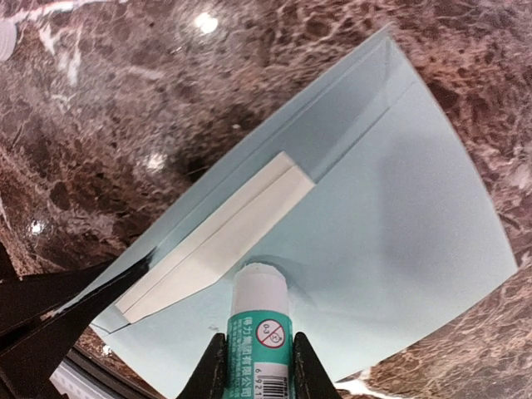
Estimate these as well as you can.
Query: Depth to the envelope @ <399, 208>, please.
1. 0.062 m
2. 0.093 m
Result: 2
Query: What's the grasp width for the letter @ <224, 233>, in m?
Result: 0.021 m
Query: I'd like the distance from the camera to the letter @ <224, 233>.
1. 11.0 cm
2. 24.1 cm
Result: 1
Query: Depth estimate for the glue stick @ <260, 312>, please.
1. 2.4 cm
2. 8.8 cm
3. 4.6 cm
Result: 2
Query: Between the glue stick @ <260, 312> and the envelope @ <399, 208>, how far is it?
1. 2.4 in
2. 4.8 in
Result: 1
